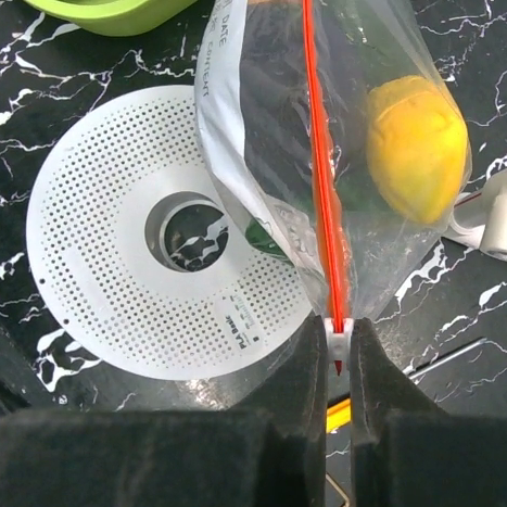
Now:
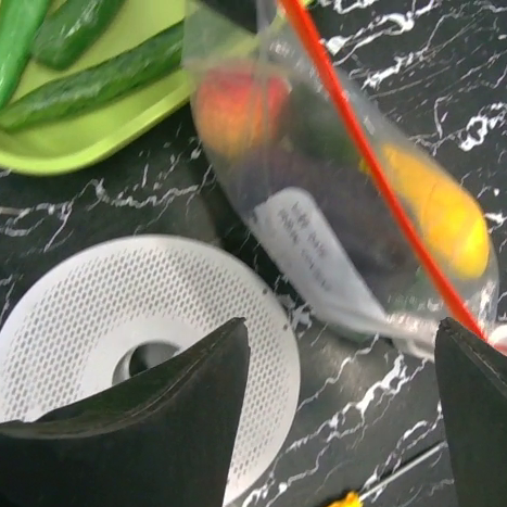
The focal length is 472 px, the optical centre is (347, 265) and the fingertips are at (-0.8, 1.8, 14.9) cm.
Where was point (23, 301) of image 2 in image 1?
[59, 143]
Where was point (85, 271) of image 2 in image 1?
[118, 118]
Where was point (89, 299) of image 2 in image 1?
[122, 145]
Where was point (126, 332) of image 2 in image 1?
[157, 182]
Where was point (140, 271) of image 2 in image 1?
[172, 121]
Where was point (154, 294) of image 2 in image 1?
[185, 145]
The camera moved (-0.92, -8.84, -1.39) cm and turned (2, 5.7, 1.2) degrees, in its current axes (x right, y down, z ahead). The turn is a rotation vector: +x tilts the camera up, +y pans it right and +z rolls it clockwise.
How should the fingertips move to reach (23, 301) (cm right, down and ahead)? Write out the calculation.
Same point in image 1: (59, 143)
Lens distortion: small
With the camera's turn undone = (59, 143) rotated by (-2, -5.7, -1.2) degrees = (-10, 159)
Parallax in y = 159 - 301 = -142 px
Pixels from centre = 159 - 265 = -106 px
Depth = (focal length * move down - pixels from centre * move ahead) / parallax = (472 * (-8.84) - (-106) * (-1.39)) / (-142) = (-4172.48 - 147.34) / (-142) = -4319.82 / (-142) = 30.4 cm
Right of the camera ~ -21.1 cm
Down from the camera ~ 2.3 cm
From the fingertips = (right, down, depth) - fingertips = (-21.1, 2.3, 30.4) - (-0.8, 1.8, 14.9) = (-20.3, 0.5, 15.5) cm
Between the fingers? no
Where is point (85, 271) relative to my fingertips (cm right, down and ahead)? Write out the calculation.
Same point in image 1: (118, 118)
Lens distortion: small
With the camera's turn undone = (118, 118) rotated by (-2, -5.7, -1.2) degrees = (57, 134)
Parallax in y = 134 - 271 = -137 px
Pixels from centre = 134 - 265 = -131 px
Depth = (focal length * move down - pixels from centre * move ahead) / parallax = (472 * (-8.84) - (-131) * (-1.39)) / (-137) = (-4172.48 - 182.09) / (-137) = -4354.57 / (-137) = 31.8 cm
Right of the camera = (x - centre x) * depth / focal length = (85 - 347) * 31.8 / 472 = -17.7 cm
Down from the camera = (y - centre y) * depth / focal length = (271 - 265) * 31.8 / 472 = 0.4 cm
From the fingertips = (right, down, depth) - fingertips = (-17.7, 0.4, 31.8) - (-0.8, 1.8, 14.9) = (-16.9, -1.4, 16.9) cm
Between the fingers? no
